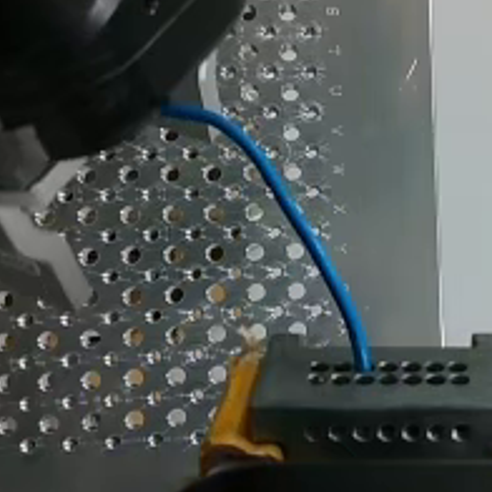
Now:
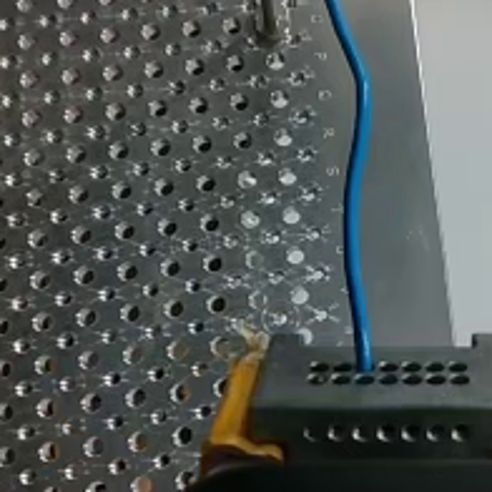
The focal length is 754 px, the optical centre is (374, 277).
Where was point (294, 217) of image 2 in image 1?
[291, 55]
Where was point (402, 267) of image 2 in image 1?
[392, 113]
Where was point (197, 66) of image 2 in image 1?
out of view
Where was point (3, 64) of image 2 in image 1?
out of view
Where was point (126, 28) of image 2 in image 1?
out of view
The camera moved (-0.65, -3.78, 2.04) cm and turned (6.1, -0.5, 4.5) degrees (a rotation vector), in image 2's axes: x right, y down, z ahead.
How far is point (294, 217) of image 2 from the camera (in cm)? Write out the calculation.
Match in image 1: (291, 55)
Lens distortion: small
Without the rotation = (291, 55) rotated by (-6.1, 0.5, -4.5) degrees = (286, 147)
Parallax in y = 147 − 217 = -70 px
Pixels from centre = 147 − 277 = -130 px
Depth = (focal length × move down − pixels from centre × move ahead) ÷ parallax = (754 × (-3.78) − (-130) × 2.04) ÷ (-70) = (-2850.12 − (-265.2)) ÷ (-70) = -2584.92 ÷ (-70) = 36.9 cm
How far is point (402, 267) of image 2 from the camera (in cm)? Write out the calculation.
Match in image 1: (392, 113)
Lens distortion: small
Without the rotation = (392, 113) rotated by (-6.1, 0.5, -4.5) degrees = (389, 194)
Parallax in y = 194 − 267 = -73 px
Pixels from centre = 194 − 277 = -83 px
Depth = (focal length × move down − pixels from centre × move ahead) ÷ parallax = (754 × (-3.78) − (-83) × 2.04) ÷ (-73) = (-2850.12 − (-169.32)) ÷ (-73) = -2680.8 ÷ (-73) = 36.7 cm
